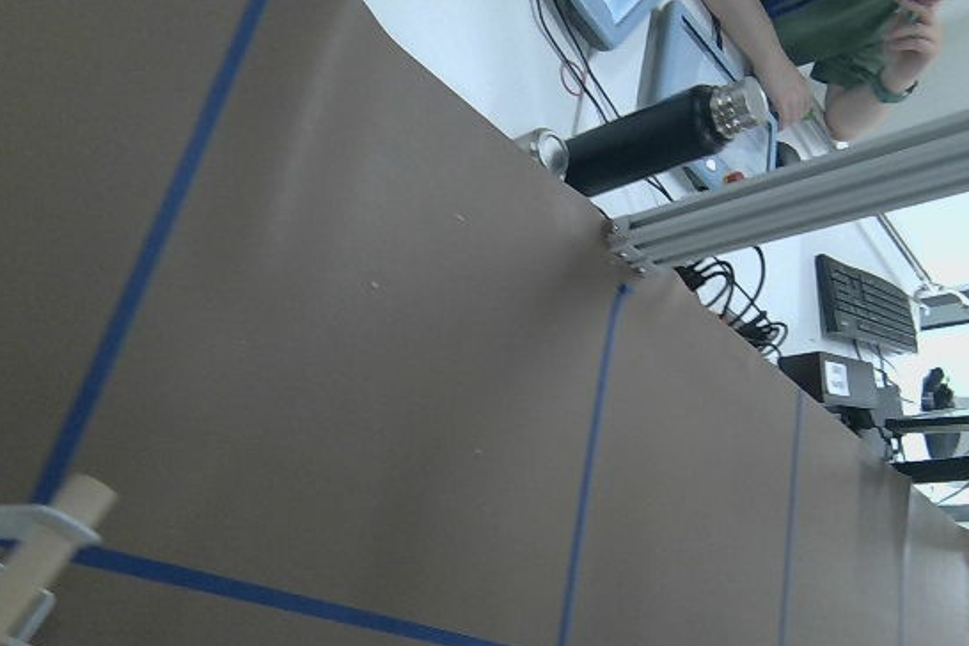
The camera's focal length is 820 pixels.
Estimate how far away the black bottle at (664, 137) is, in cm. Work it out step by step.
Real span ≈ 5.7 cm
Opposite edges: (652, 106), (676, 165)
Span in the image = √((676 - 652)² + (165 - 106)²) = 64 px
Distance from the camera = focal length × real span / span in the image = 820 × 5.7 / 64 = 73.0 cm
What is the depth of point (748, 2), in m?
1.205
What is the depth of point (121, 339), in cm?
43.2
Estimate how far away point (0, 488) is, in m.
0.381
